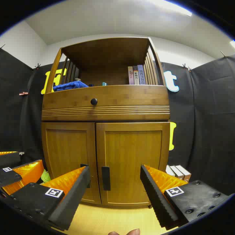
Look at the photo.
extra camera distance point <192, 83> compared to point <127, 110>: 598 mm
closer to viewer point <102, 97> vs point <61, 62>: Point <102, 97>
the closed bamboo double-door shoe cabinet near <104, 163>–point <126, 103> distance: 267 mm
the closed bamboo double-door shoe cabinet near <104, 163> range from camera: 355 mm
point <192, 83> ↔ point <102, 97> distance: 1194 mm
point <167, 58> depth value: 1022 mm
point <143, 75> minus point <126, 103> depth: 239 mm
